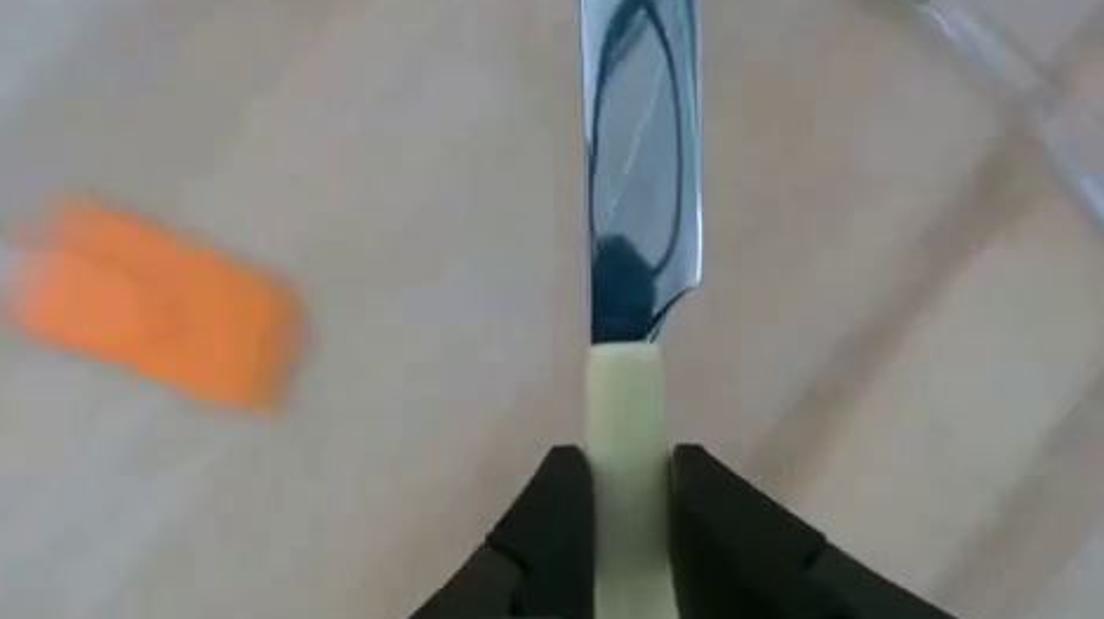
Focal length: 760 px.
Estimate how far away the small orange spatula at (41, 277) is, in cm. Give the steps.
Real size: about 3.1 cm
Endpoints: (23, 327), (69, 201)
Apparent size = sqrt((69 - 23)^2 + (327 - 201)^2) = 134 px
Depth = focal length * real size / apparent size = 760 * 3.1 / 134 = 17.6 cm
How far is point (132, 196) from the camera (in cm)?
17.8
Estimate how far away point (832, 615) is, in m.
0.061
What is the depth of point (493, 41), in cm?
18.1
